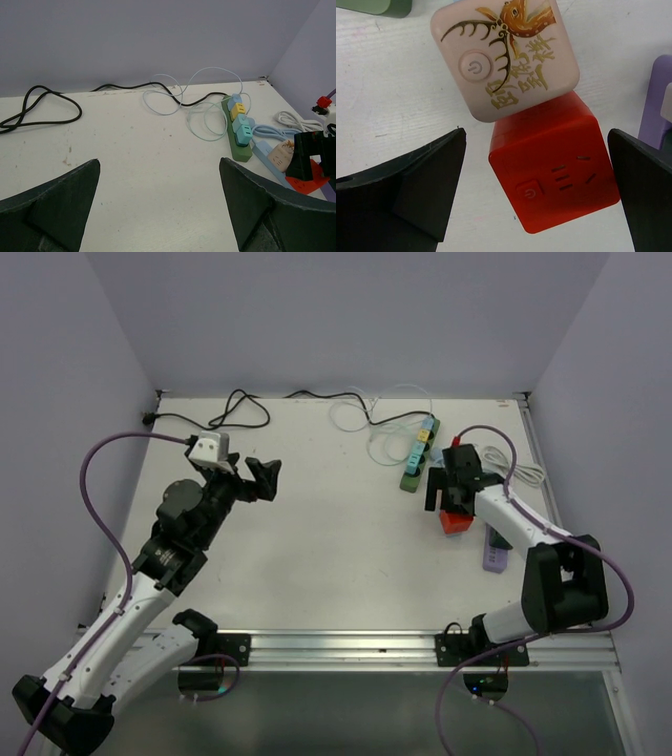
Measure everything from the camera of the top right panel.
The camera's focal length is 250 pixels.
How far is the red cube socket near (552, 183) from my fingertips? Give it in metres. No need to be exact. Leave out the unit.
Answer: 0.03
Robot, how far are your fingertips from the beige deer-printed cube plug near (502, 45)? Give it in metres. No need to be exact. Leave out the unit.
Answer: 0.06
